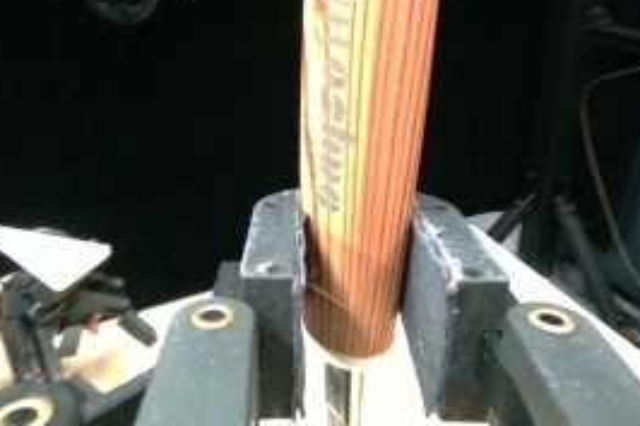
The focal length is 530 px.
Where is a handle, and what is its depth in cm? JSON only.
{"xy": [369, 133], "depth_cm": 8.4}
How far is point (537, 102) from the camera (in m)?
1.431
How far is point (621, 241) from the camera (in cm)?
138.2
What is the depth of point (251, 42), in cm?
108.1
